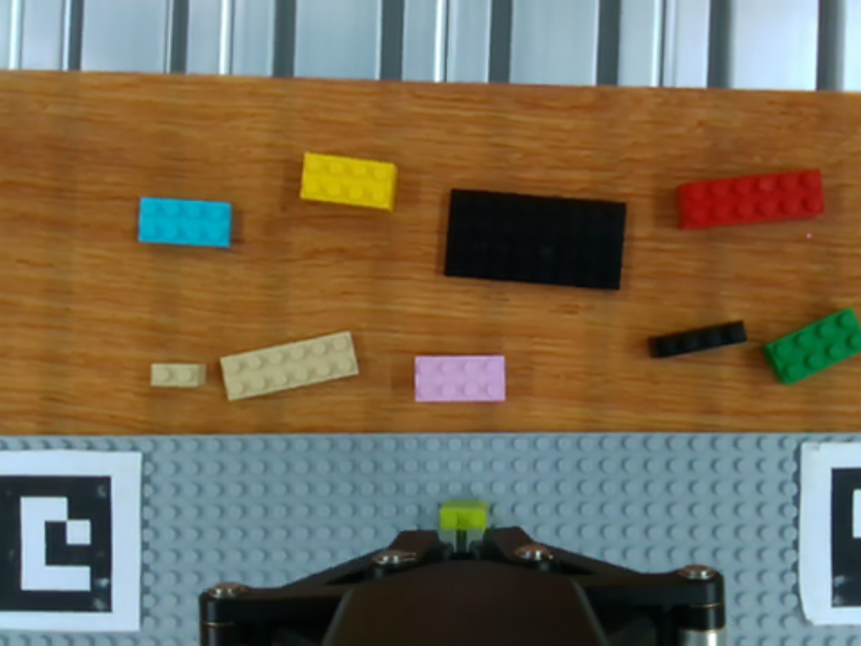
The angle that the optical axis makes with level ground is 86°.
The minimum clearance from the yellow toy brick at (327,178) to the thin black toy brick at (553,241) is 2 centimetres.
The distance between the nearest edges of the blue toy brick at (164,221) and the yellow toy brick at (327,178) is 3 centimetres.
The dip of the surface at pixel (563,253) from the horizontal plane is 1°.
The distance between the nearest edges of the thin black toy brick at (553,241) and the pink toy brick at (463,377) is 3 centimetres.
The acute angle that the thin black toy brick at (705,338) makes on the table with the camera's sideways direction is 11°.
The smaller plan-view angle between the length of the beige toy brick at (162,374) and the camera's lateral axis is 0°.
